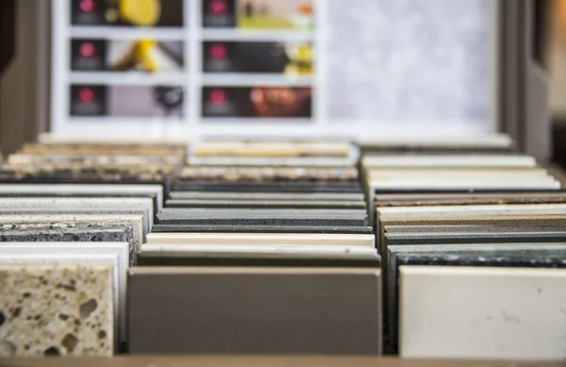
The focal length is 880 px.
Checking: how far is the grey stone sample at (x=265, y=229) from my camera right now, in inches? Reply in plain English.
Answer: Approximately 15.6 inches.
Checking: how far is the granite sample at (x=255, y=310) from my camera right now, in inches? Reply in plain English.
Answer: Approximately 14.1 inches.
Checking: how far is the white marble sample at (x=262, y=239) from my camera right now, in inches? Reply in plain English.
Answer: Approximately 15.1 inches.
